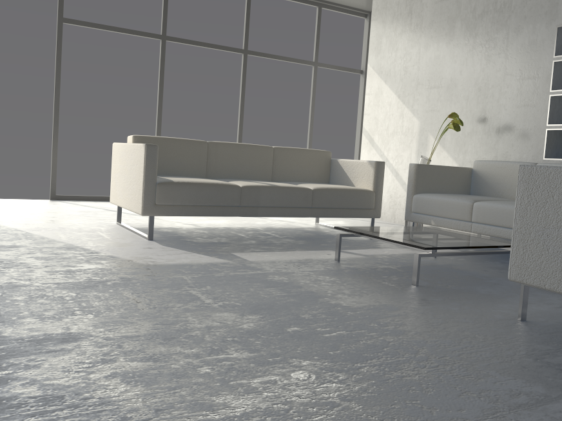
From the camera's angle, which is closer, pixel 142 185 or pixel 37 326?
pixel 37 326

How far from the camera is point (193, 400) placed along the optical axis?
129cm

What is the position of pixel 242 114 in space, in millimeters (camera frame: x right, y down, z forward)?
(-439, -1096, 6523)

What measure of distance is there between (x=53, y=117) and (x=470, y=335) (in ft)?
15.6

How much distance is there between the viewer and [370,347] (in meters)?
1.75

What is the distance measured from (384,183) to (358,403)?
4.63 metres

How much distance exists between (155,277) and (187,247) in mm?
861

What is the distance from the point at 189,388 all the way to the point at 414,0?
16.5 feet

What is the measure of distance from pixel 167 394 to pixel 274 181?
3.36 m

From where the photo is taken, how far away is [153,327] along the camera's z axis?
1792mm

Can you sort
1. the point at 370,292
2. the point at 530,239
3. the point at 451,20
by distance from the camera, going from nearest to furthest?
the point at 530,239 → the point at 370,292 → the point at 451,20

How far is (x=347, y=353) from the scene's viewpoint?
1.67m

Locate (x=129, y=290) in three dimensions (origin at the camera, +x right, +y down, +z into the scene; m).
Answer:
(-0.59, 0.31, 2.24)

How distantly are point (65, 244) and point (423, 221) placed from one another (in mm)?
2457

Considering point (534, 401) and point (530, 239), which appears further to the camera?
point (530, 239)

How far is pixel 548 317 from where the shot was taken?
7.43 feet

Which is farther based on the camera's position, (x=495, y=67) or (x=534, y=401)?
(x=495, y=67)

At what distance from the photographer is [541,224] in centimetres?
203

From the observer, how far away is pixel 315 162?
15.6ft

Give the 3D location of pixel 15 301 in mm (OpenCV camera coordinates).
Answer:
(-916, 314, 1981)

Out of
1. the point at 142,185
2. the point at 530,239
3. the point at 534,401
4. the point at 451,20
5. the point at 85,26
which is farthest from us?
the point at 85,26

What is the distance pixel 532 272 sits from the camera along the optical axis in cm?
206

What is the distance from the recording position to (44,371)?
4.57 feet
